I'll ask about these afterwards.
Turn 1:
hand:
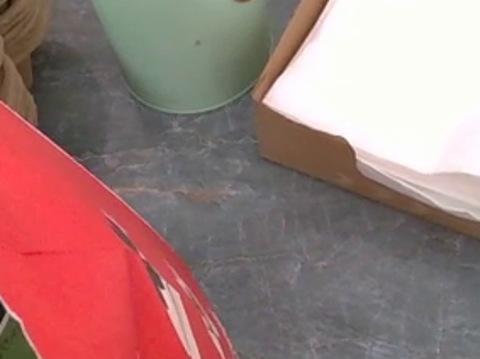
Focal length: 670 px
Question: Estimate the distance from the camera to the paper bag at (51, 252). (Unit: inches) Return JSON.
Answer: {"answer_in": 3}

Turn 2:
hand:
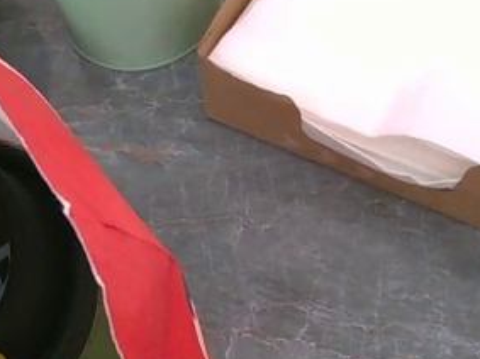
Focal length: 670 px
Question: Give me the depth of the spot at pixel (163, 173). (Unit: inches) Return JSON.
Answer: {"answer_in": 15}

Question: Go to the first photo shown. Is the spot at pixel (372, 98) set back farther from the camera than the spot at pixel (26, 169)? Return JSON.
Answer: {"answer": true}

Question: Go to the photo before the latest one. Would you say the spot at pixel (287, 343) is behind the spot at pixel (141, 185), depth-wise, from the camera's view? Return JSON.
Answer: {"answer": false}

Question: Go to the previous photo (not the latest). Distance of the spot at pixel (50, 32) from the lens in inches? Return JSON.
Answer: {"answer_in": 19}

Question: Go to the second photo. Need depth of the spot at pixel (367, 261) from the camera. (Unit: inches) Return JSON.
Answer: {"answer_in": 14}

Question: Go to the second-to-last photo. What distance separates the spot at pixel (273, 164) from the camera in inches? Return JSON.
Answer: {"answer_in": 16}

